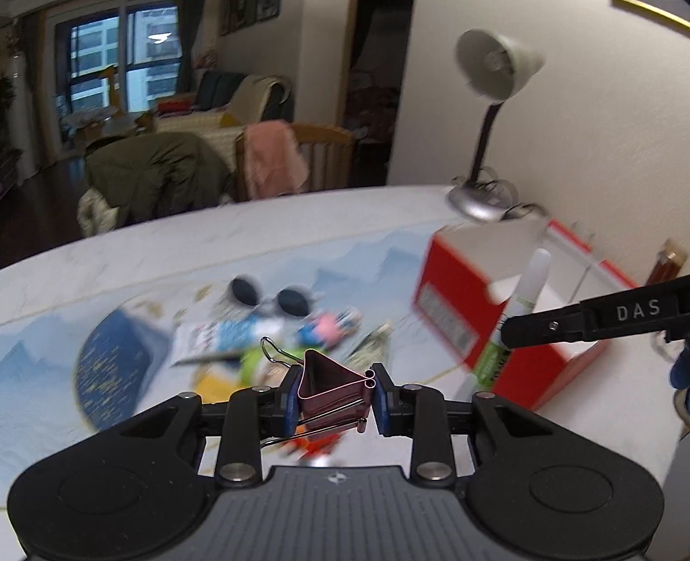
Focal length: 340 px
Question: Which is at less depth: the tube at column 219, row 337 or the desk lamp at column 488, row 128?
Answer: the tube

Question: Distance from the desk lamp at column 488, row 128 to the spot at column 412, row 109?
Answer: 558 mm

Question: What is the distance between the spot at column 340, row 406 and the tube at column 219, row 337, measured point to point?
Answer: 238 mm

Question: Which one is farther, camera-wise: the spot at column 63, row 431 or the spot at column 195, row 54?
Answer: the spot at column 195, row 54

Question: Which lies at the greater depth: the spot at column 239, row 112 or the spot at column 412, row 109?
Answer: the spot at column 239, row 112

